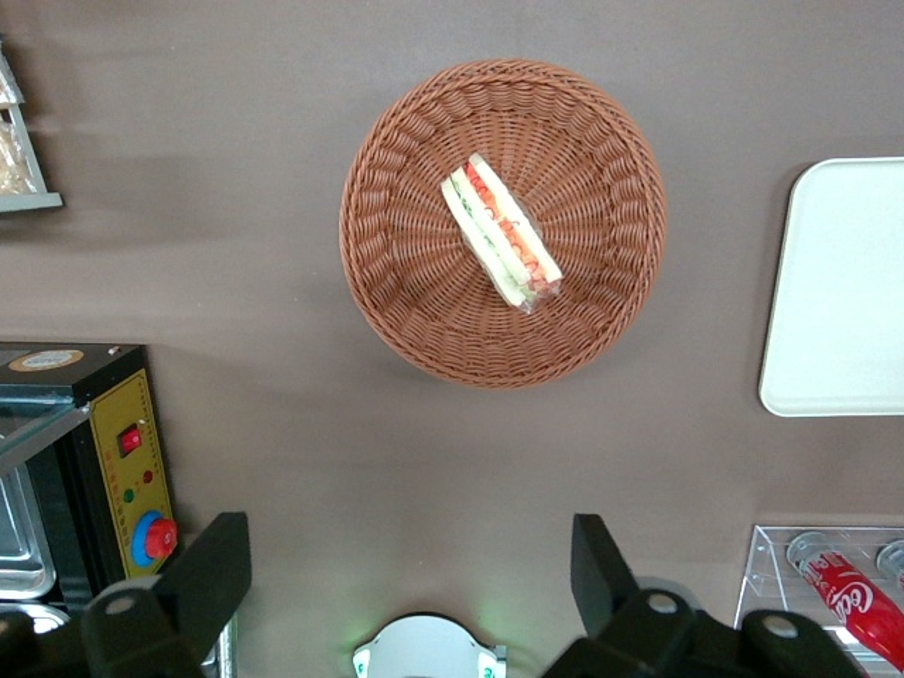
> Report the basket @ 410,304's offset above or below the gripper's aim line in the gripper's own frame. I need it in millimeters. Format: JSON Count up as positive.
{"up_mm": 29}
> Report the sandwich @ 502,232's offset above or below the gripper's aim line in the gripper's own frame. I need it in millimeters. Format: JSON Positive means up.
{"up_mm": 97}
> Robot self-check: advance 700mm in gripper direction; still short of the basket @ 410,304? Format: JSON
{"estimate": false}
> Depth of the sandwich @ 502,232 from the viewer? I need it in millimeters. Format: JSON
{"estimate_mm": 453}
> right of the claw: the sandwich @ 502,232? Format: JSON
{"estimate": true}
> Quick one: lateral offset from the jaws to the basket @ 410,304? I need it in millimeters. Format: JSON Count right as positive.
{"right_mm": -32}
